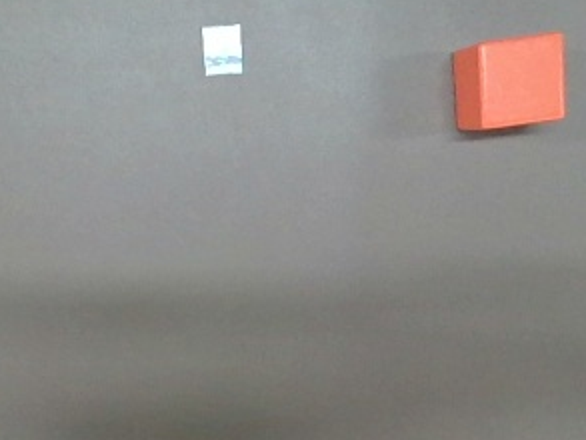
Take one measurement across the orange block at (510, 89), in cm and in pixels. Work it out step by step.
Real size ≈ 4.9 cm
Edges: (505, 40), (515, 125)
Size in the image = sqrt((515 - 505)^2 + (125 - 40)^2) = 86 px
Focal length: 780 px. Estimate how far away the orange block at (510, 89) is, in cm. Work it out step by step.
Distance = focal length * real size / size in the image = 780 * 4.9 / 86 = 44.4 cm
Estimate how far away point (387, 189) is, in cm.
50.8
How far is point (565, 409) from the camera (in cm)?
54.7
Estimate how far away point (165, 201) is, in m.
0.511
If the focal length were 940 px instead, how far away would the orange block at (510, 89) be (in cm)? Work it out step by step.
Distance = focal length * real size / size in the image = 940 * 4.9 / 86 = 53.6 cm
